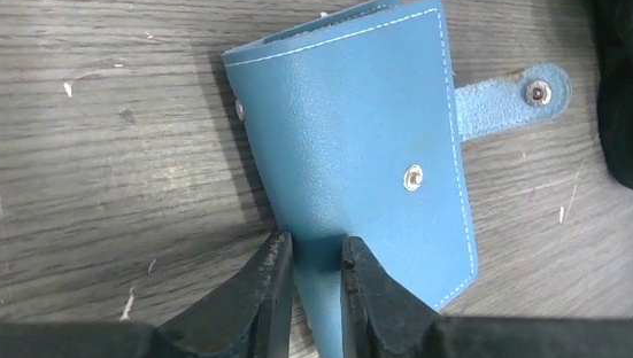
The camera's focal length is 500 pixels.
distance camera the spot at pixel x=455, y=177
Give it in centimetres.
16.9
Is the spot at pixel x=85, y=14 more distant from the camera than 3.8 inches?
Yes
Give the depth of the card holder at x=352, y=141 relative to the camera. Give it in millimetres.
143
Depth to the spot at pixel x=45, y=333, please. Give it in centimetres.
3.4
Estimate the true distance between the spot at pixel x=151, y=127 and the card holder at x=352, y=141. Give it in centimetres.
5.5
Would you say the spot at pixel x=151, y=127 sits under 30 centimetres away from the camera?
Yes
